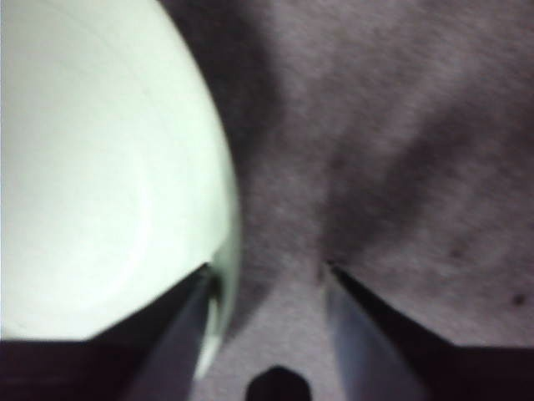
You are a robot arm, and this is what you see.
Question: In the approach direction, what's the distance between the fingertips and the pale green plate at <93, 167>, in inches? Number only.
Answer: 1.0

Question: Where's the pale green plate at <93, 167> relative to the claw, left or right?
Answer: left

